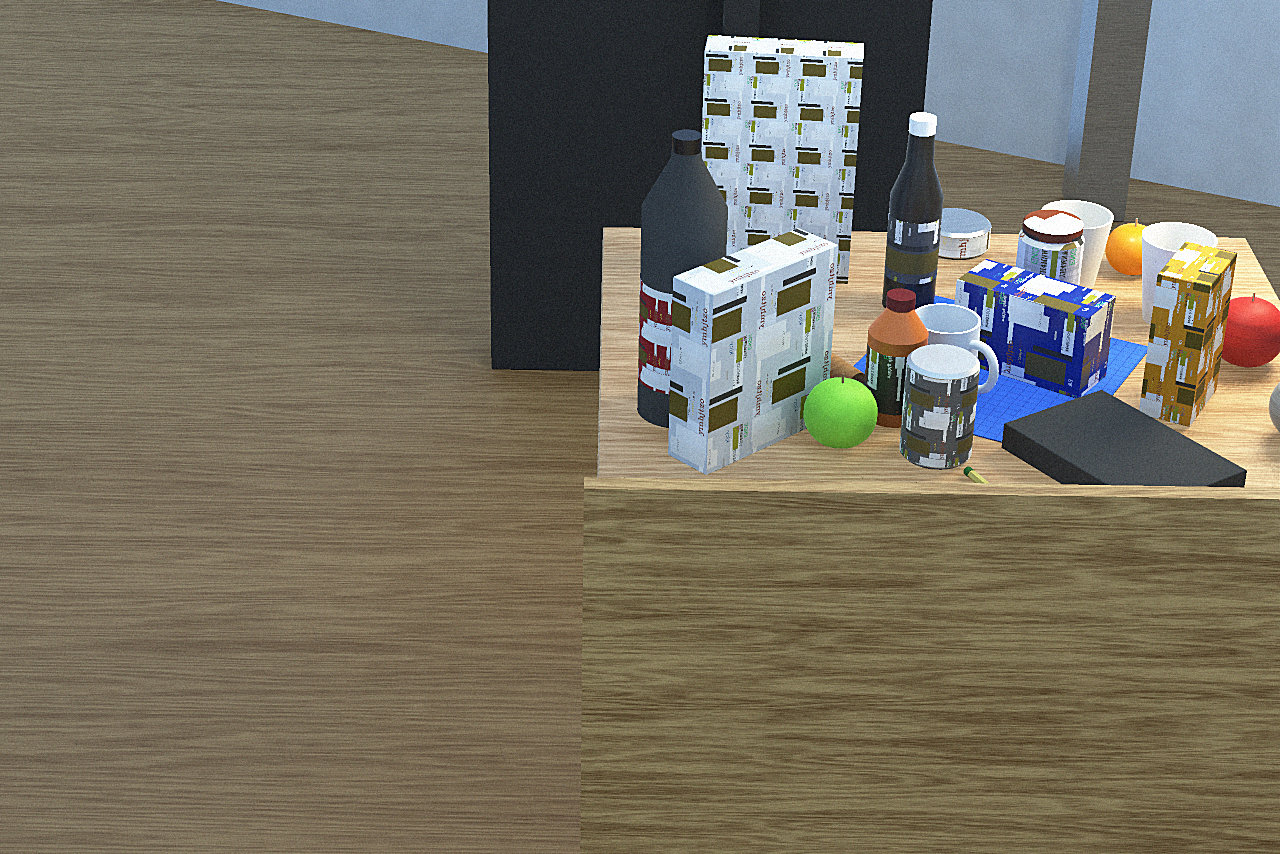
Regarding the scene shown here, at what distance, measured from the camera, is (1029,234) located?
268.4 cm

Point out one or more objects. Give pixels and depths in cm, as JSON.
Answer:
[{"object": "bottle", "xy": [915, 217], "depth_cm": 268.6}]

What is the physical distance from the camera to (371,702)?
3411mm

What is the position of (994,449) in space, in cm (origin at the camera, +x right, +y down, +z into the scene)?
(36.7, 2.3, 247.5)

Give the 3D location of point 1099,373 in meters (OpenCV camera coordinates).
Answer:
(0.500, -0.058, 2.602)

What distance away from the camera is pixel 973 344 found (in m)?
2.519

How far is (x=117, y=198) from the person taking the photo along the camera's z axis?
4966 millimetres

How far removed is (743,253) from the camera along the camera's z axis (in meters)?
2.404

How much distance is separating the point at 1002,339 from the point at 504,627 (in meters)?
1.221

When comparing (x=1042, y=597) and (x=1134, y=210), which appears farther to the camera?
(x=1134, y=210)

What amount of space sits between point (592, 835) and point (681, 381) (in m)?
0.460

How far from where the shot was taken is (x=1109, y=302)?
2.563 m

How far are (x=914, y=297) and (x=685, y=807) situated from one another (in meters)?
0.587

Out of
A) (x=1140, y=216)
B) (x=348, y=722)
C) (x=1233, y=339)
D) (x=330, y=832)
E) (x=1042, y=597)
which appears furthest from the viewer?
(x=1140, y=216)

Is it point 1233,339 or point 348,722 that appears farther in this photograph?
point 348,722

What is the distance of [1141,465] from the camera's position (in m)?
2.391

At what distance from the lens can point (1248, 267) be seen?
9.462 feet

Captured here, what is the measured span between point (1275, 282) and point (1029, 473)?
8.083 ft
